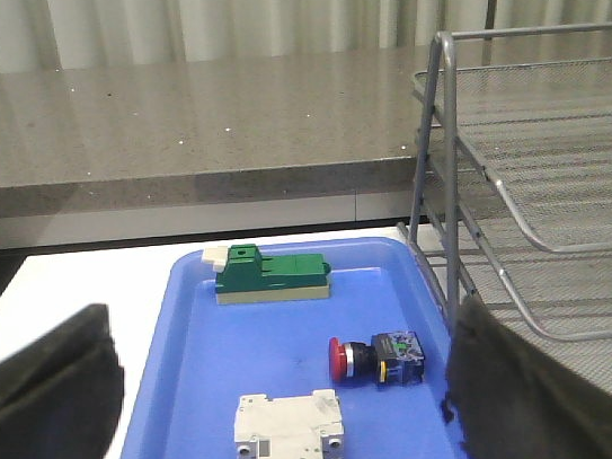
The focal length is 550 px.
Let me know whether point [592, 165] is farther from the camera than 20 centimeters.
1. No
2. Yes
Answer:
2
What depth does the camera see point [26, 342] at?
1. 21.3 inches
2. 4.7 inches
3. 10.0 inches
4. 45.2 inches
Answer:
1
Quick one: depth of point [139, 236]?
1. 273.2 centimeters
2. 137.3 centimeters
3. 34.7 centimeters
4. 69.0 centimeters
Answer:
4
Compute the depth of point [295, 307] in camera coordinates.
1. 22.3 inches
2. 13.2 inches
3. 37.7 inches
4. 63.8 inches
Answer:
1
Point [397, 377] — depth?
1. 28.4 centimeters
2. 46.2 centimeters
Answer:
2
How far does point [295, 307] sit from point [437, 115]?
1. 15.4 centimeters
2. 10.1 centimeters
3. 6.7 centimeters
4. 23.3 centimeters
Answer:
4
